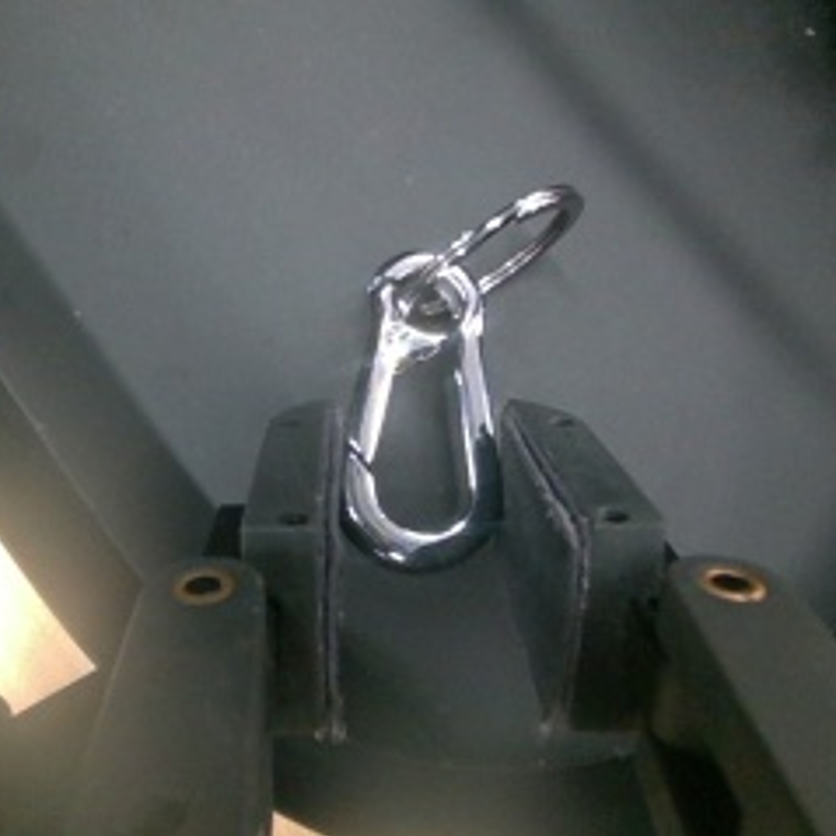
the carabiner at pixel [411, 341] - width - 1.9 cm
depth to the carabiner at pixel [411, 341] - 10.7 cm
